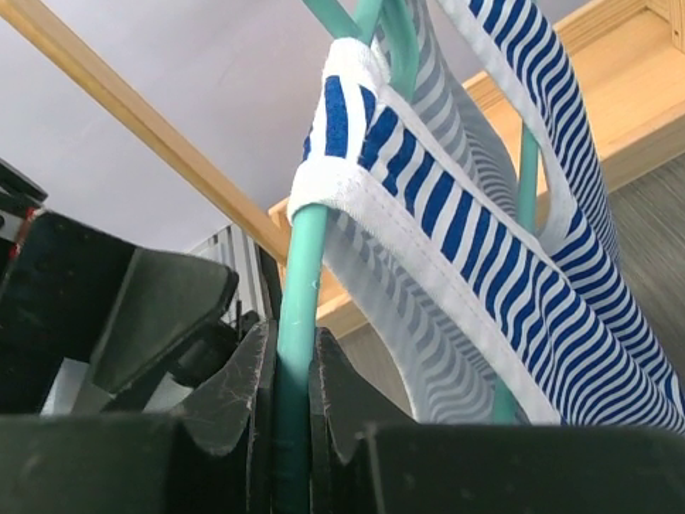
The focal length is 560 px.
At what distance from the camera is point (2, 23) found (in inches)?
25.92

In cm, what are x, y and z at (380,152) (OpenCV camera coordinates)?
(0.9, -2.7, 14.4)

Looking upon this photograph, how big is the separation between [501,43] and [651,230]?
44.0 cm

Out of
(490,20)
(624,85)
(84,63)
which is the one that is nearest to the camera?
(490,20)

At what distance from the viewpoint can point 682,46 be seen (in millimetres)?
643

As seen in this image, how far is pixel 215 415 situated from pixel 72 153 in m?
0.828

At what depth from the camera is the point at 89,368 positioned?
20.3 cm

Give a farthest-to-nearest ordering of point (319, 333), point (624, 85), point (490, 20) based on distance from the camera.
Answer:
point (624, 85), point (490, 20), point (319, 333)

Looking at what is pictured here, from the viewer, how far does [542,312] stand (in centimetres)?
19.3

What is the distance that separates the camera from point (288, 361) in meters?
0.113

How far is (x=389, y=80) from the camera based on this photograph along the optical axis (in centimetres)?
17.7

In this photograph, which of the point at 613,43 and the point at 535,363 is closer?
the point at 535,363

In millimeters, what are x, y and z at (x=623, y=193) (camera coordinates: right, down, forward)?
(292, -66, 596)

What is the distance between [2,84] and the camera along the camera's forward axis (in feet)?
2.319

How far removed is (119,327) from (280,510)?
0.122m

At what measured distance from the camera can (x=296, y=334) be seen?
0.116 metres

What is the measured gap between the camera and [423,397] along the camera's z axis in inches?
7.18

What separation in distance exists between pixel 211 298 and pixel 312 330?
0.052 metres

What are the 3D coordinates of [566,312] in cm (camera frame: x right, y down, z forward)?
(8.1, 2.0, 20.6)

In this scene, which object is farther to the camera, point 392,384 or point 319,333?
point 392,384

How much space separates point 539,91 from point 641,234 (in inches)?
16.21

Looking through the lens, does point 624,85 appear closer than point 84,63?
No

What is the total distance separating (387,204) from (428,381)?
0.070m
